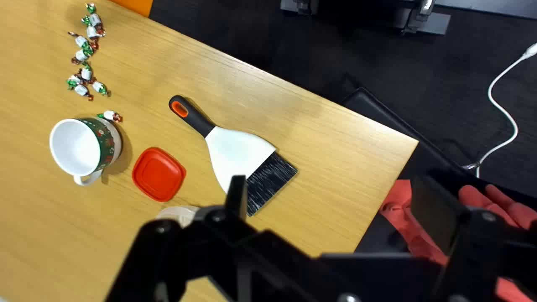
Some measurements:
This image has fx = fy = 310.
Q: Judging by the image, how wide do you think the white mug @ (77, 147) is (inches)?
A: About 5.4 inches.
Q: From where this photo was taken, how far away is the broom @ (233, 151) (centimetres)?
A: About 64.9 centimetres.
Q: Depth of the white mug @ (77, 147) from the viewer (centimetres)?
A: About 69.1 centimetres.
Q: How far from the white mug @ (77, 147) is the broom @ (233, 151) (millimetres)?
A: About 357 millimetres.
